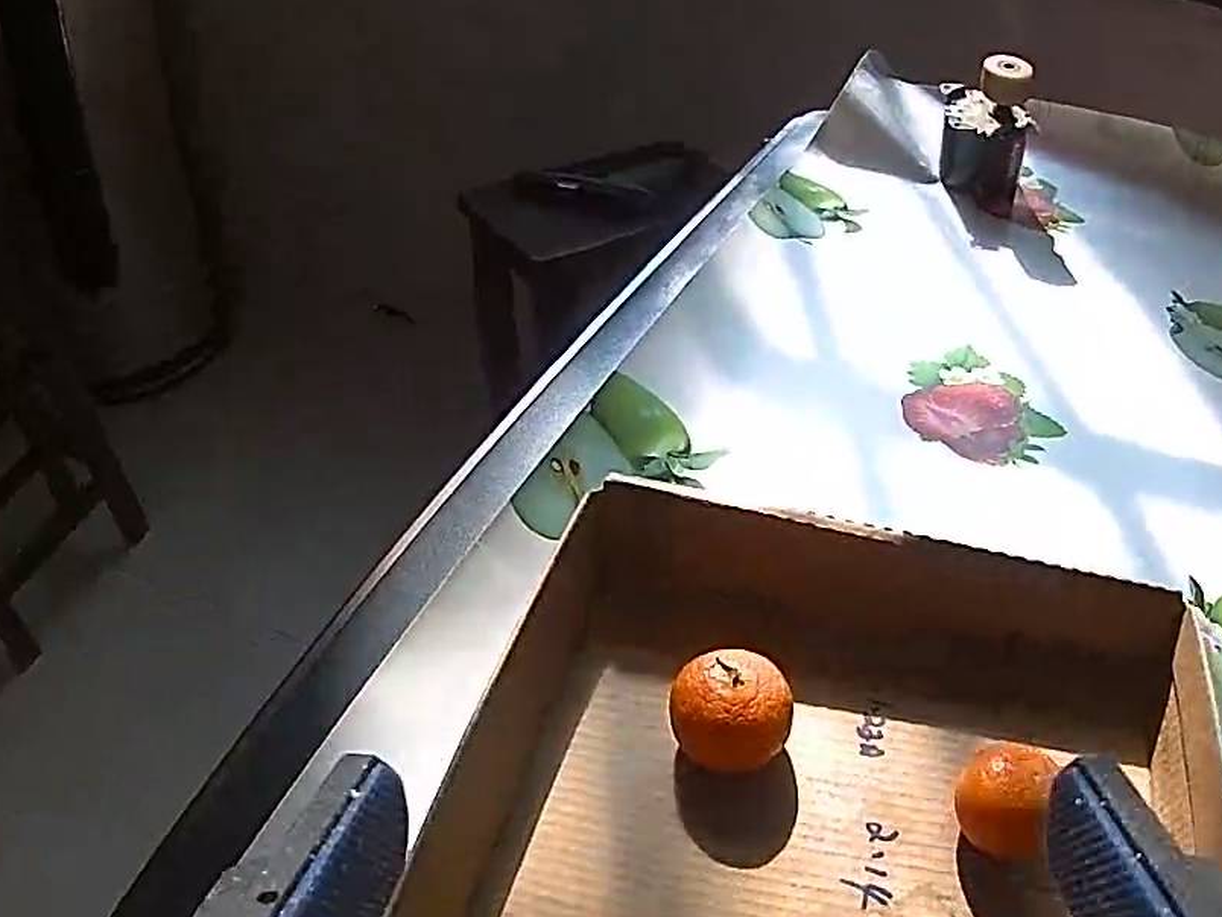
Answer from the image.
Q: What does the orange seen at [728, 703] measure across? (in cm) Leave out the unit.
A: 3.4
